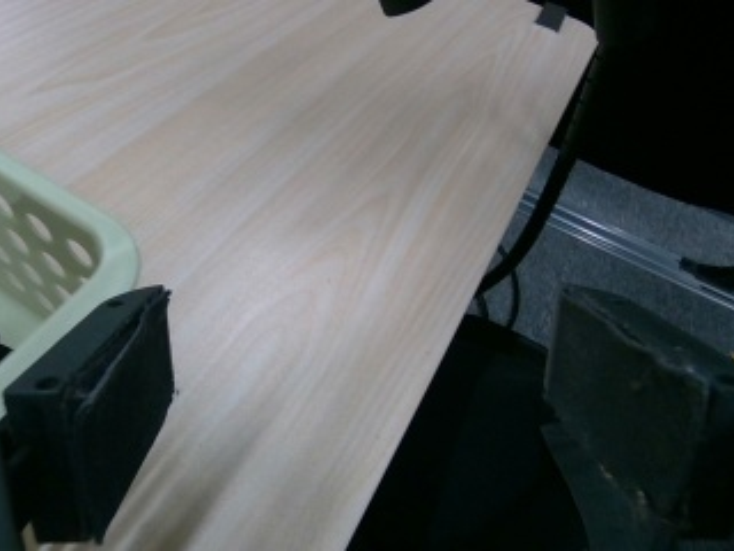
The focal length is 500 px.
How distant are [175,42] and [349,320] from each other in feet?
0.747

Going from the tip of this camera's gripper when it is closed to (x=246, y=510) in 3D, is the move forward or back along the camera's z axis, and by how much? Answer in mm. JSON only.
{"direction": "forward", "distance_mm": 48}

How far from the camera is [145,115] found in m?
0.264

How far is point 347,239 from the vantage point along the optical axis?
243mm

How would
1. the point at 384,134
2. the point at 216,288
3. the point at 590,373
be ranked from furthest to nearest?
the point at 384,134 > the point at 216,288 > the point at 590,373

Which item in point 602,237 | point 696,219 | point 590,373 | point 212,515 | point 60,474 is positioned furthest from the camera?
point 696,219

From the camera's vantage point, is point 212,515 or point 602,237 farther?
point 602,237

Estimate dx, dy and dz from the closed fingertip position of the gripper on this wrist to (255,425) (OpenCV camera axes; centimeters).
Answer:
(-4.0, 4.8, 6.6)

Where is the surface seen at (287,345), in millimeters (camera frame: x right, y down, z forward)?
(-33, 29, 202)

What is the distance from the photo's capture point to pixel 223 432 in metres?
0.175

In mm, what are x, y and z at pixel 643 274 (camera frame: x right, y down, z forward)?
(644, -3, 1226)

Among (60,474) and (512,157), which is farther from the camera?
(512,157)

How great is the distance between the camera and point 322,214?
25.0 centimetres

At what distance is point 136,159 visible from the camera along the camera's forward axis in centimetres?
24.4

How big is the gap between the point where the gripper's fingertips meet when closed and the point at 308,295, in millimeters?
108

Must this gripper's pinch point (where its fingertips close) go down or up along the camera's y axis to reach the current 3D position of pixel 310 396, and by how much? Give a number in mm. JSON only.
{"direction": "down", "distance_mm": 39}

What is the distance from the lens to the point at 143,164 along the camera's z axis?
243 millimetres

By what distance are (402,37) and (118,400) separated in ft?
1.202

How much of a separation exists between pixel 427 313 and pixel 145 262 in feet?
0.415

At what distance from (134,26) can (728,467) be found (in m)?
0.368

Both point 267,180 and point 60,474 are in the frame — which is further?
point 267,180

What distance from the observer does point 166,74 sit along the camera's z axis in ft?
0.950

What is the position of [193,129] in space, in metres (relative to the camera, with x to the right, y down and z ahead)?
(-0.095, -0.080, 0.266)

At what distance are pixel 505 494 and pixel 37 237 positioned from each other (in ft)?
0.883

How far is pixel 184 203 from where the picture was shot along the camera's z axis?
0.767 ft

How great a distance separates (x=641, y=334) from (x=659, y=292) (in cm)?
128.9

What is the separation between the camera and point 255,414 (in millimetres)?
182
